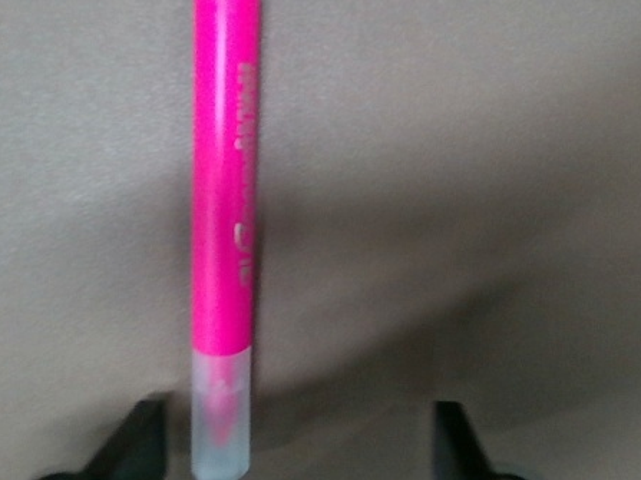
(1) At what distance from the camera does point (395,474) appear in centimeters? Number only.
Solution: 16.2
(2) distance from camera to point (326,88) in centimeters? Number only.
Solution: 14.3
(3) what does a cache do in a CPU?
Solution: It keeps recently used data close to the processor so it can be read faster than from main memory.
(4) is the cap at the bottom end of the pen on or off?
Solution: on
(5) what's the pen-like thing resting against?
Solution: a plain greyish surface
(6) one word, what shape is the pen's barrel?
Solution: cylindrical
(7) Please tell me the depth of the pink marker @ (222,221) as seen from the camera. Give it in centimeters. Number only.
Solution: 13.3
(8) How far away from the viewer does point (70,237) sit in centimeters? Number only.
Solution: 14.4
